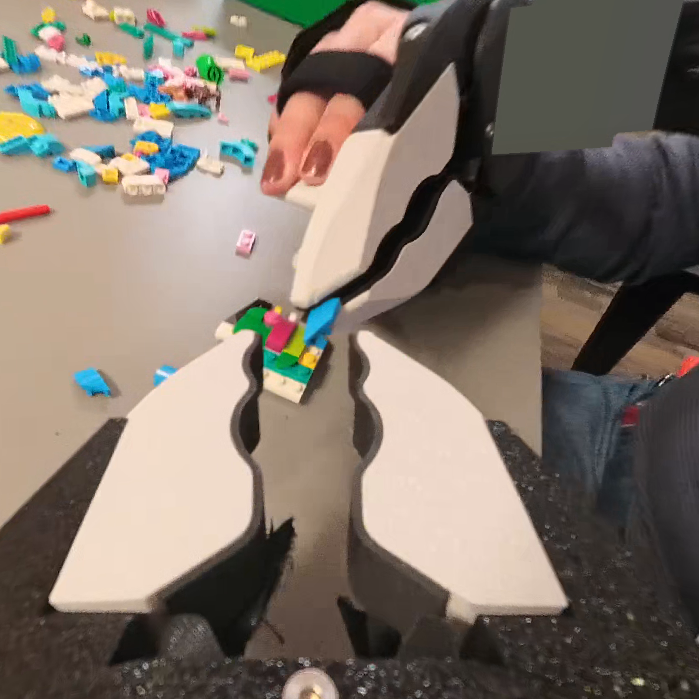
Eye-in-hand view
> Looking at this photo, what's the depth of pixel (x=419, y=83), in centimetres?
about 14.9 centimeters
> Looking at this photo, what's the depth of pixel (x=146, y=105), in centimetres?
about 33.5 centimeters
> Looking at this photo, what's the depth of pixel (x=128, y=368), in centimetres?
about 19.2 centimeters
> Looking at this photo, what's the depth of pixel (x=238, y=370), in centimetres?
about 10.6 centimeters
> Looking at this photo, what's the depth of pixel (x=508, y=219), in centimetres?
about 31.0 centimeters
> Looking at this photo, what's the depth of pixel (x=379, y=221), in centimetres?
about 14.8 centimeters
